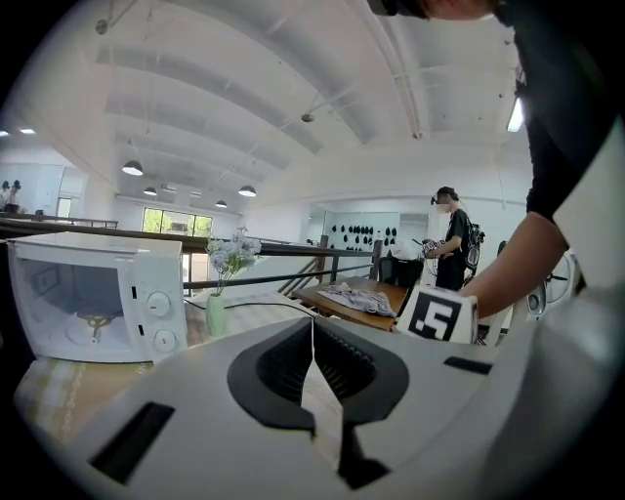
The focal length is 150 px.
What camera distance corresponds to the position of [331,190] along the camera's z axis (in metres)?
3.54

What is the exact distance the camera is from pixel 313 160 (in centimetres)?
388.1

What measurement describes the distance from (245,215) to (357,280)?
18.964ft

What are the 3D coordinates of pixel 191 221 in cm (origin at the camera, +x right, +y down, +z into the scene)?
(-458.2, -97.8, 475.2)

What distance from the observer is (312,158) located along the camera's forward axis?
12.882 ft

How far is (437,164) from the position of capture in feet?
6.68

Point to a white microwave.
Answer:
(93, 298)

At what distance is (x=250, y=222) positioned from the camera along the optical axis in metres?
5.84

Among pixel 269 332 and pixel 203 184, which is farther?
pixel 203 184

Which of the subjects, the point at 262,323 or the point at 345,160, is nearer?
the point at 262,323

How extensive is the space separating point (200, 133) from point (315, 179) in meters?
3.24

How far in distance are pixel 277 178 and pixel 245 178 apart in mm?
1230

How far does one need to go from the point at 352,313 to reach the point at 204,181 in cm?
638.2

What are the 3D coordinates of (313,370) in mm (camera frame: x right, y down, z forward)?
(8, 303, 297)

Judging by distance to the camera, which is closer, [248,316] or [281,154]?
[248,316]

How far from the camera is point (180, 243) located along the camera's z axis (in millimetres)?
365

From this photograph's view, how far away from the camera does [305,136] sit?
3.10 metres

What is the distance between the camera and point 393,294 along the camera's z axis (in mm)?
1061
